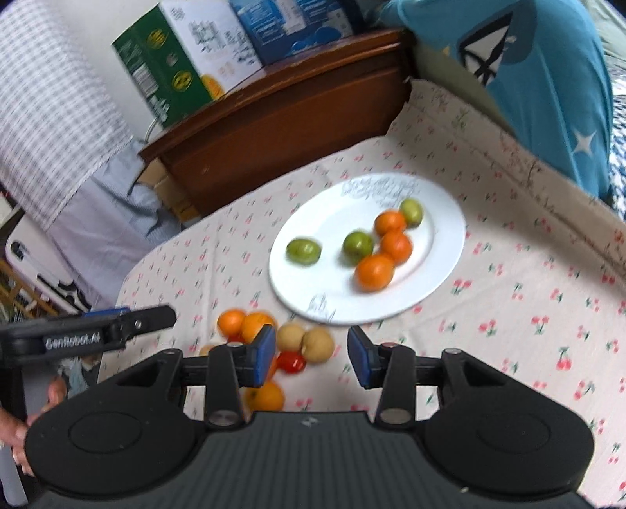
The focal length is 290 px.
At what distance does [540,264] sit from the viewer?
19.0 cm

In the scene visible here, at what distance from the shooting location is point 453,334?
19.4 centimetres

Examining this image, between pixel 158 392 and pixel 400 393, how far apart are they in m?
0.061

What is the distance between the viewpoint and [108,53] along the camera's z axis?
0.549m

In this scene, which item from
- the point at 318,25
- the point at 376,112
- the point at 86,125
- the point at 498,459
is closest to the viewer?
the point at 498,459

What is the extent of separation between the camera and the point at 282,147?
1.490ft

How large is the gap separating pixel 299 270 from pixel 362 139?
274 mm

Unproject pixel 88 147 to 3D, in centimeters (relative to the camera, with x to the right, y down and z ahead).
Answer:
(-52.7, -27.7, 50.6)

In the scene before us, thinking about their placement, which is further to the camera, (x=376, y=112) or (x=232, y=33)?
(x=232, y=33)

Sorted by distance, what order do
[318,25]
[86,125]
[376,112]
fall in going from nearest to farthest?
[376,112] → [318,25] → [86,125]

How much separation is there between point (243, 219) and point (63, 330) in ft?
1.085

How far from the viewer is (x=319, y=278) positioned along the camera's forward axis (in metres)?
0.283

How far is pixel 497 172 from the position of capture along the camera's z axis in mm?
243

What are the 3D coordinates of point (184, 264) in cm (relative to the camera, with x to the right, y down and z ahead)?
(-19.1, 0.2, 41.9)

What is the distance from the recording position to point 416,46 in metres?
0.314

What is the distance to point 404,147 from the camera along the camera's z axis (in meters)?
0.390

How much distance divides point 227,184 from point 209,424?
496 millimetres

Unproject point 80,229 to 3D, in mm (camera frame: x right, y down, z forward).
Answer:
(-571, -83, 560)

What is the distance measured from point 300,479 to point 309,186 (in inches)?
15.93

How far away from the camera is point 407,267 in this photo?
0.814 feet

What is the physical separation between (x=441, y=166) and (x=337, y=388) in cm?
28.7

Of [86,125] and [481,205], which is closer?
[481,205]

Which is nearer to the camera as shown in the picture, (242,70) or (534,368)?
(534,368)
